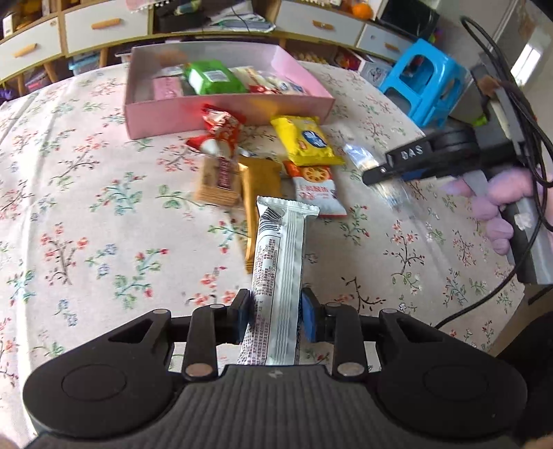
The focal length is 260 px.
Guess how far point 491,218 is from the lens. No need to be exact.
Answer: 15 cm.
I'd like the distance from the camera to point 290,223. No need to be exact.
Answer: 17 cm.
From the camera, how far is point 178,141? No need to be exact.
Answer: 24 cm.
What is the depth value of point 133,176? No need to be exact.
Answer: 21 cm.
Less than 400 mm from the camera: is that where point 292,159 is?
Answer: Yes.
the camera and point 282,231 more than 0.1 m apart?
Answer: Yes.
